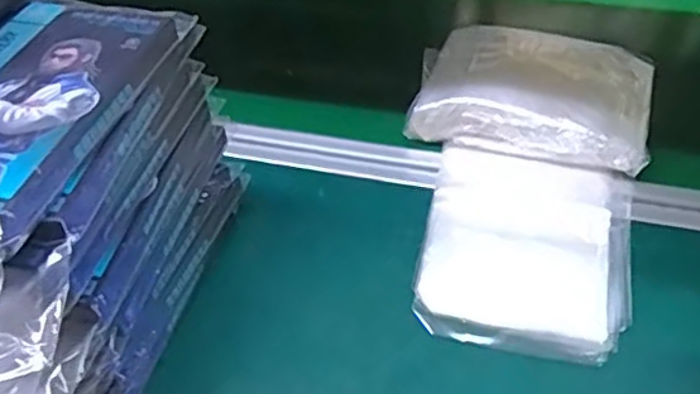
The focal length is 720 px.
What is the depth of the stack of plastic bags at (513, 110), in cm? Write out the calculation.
Edges: (421, 76), (649, 115)
Real span ≈ 18.7 cm
Span in the image = √((649 - 421)² + (115 - 76)²) = 231 px
Depth = focal length · real span / span in the image = 720 · 18.7 / 231 = 58.3 cm
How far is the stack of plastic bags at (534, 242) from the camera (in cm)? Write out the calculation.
Edges: (420, 253), (631, 291)
Real span ≈ 14.6 cm
Span in the image = √((631 - 420)² + (291 - 253)²) = 214 px
Depth = focal length · real span / span in the image = 720 · 14.6 / 214 = 49.1 cm
